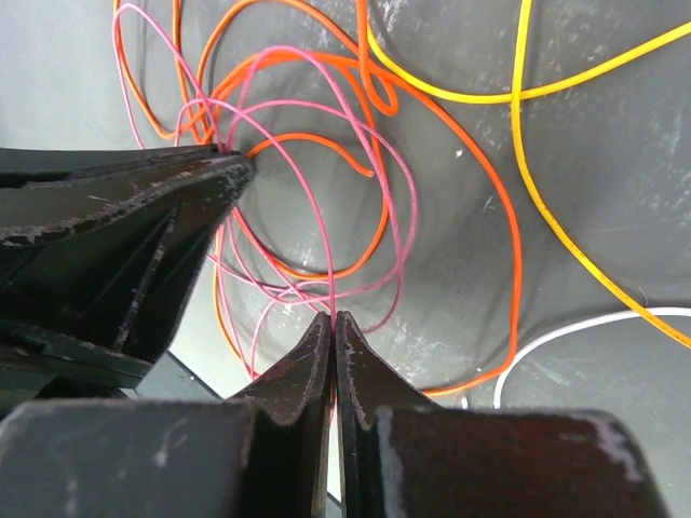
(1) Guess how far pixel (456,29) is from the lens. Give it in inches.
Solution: 4.2 inches.
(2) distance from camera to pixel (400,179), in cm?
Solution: 13.2 centimetres.
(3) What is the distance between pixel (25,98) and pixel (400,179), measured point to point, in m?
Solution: 0.232 metres.
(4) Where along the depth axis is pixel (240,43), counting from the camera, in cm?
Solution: 14.4 centimetres.
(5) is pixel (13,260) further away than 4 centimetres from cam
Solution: Yes.
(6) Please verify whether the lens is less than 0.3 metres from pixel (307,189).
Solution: Yes.
